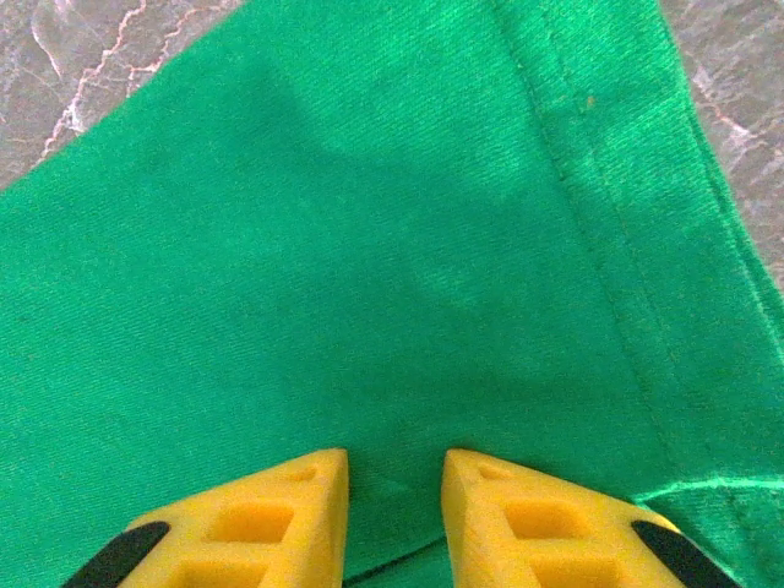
Input: What distance along the pointing axis separates the jaws from the green cloth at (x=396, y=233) (centimetres)?
Output: 1.4 centimeters
Input: To get the tool pointing straight at the green cloth, which way do I go and by how much (centimetres)?
Output: left: 0.1 centimeters and up: 4.4 centimeters
